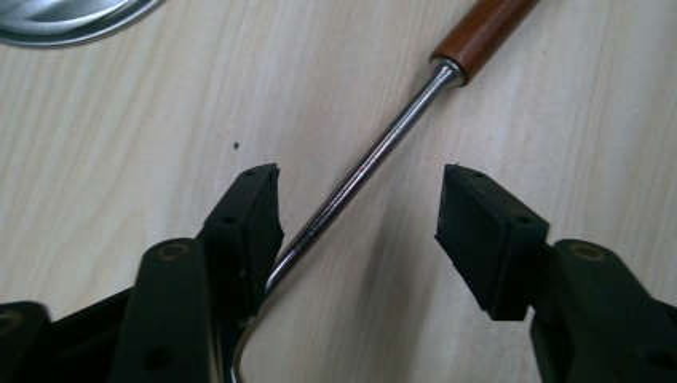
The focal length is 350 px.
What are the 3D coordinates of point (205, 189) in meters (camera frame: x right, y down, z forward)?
(-0.054, -0.001, 0.140)

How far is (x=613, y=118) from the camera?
0.435 feet

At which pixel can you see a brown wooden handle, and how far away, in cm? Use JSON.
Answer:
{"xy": [483, 31], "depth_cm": 12.5}

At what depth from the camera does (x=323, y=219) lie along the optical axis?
131 mm

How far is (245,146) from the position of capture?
14.1cm

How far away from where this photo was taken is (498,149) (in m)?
0.134

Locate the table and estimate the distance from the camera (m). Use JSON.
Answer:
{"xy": [120, 144], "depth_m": 0.145}

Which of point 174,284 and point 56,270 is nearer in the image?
point 174,284

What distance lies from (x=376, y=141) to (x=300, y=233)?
0.046 meters

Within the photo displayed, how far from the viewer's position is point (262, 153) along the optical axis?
14.0 centimetres

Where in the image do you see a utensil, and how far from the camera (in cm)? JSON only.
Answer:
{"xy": [376, 150], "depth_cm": 13.1}

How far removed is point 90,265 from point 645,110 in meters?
0.227

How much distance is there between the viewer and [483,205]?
8.2cm

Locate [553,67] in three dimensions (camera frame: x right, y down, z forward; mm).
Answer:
(85, -49, 137)

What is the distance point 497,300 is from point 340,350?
0.230 ft

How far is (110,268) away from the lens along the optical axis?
0.454 feet

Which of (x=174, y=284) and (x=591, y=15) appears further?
(x=591, y=15)

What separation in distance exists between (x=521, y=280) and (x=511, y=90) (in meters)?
0.089

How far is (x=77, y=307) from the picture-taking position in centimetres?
13.7
